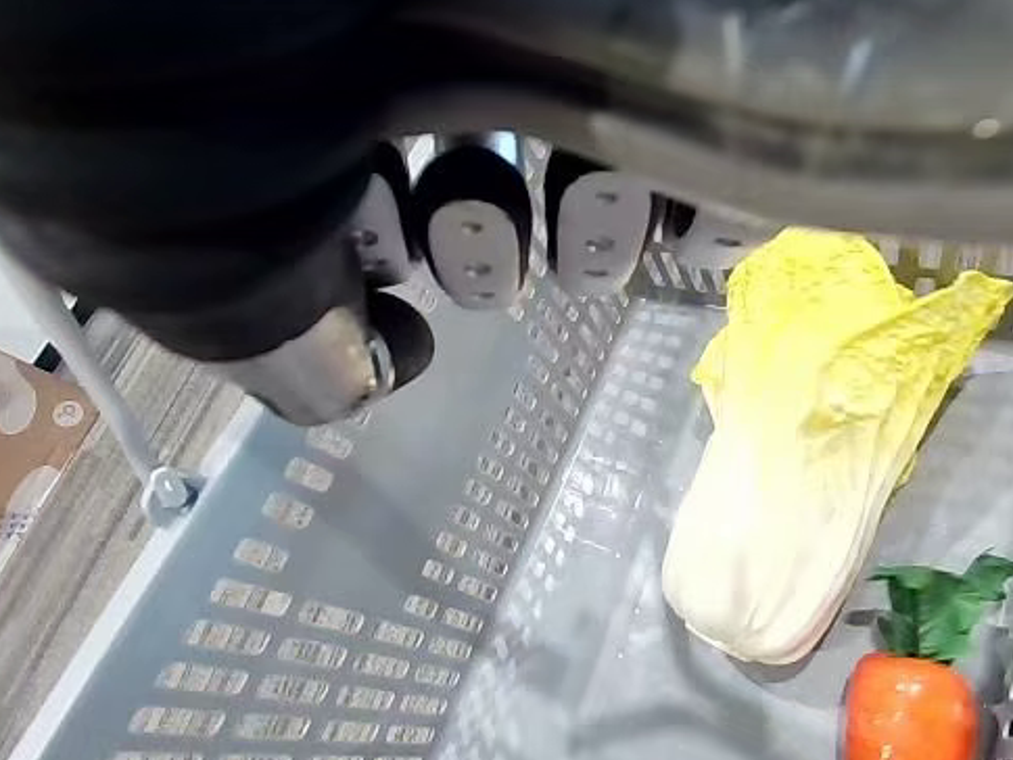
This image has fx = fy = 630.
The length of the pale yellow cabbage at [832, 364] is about 178 mm.
